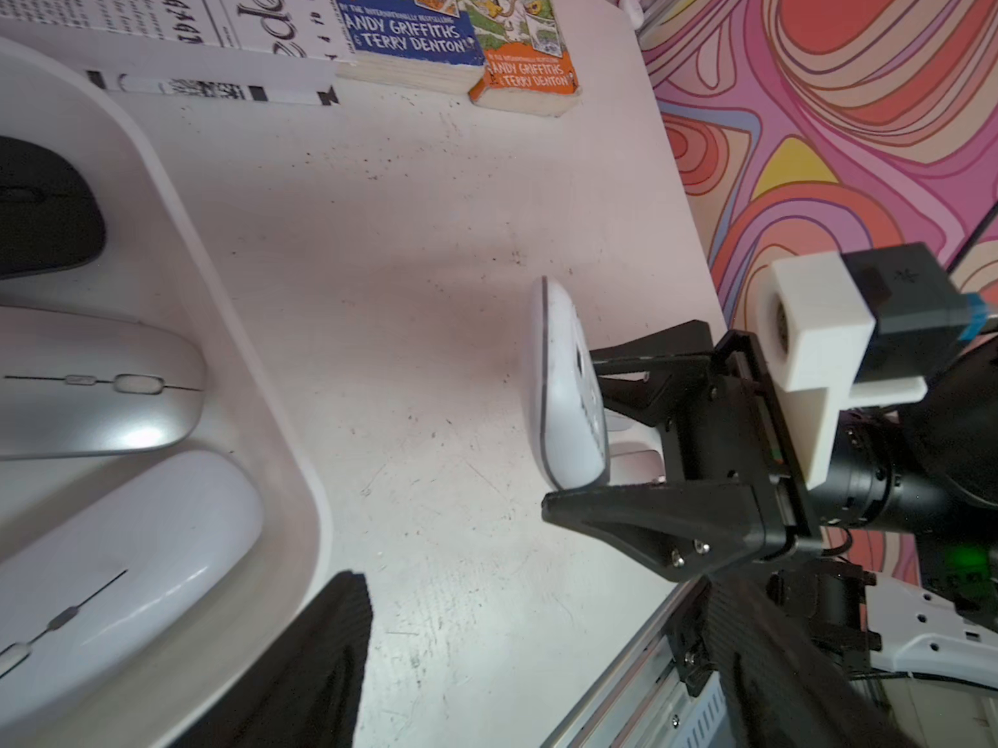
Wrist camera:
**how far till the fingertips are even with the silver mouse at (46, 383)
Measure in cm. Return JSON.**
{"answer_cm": 8.6}

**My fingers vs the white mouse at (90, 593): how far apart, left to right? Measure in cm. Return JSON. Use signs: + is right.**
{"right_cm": -18.2}

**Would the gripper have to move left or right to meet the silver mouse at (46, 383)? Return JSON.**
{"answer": "left"}

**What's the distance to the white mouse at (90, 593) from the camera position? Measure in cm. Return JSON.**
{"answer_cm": 16.9}

